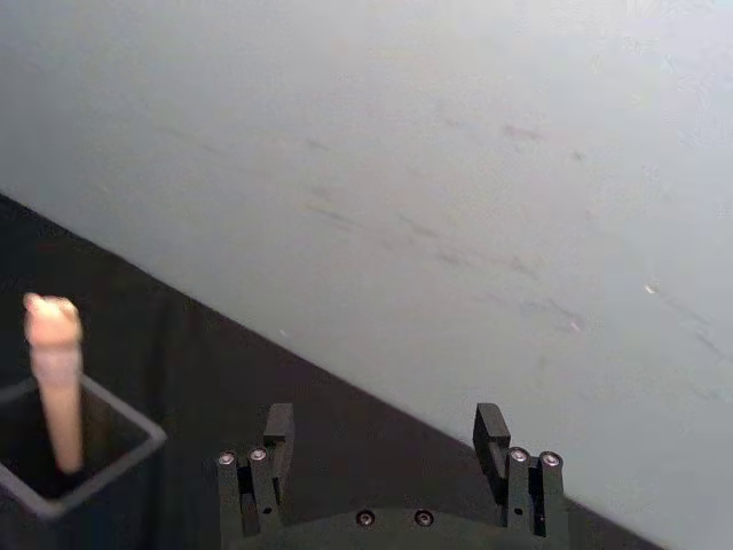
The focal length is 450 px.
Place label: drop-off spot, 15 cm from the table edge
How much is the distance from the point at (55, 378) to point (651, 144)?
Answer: Roughly 401 millimetres.
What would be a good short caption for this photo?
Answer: Robot gripper near a scuffed pale surface
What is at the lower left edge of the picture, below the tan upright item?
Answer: It is a dark, open-topped container with a grey rim.
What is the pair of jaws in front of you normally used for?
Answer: Gripping and holding objects
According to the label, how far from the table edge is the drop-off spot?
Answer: The label puts the drop-off spot 15 cm from the table edge.
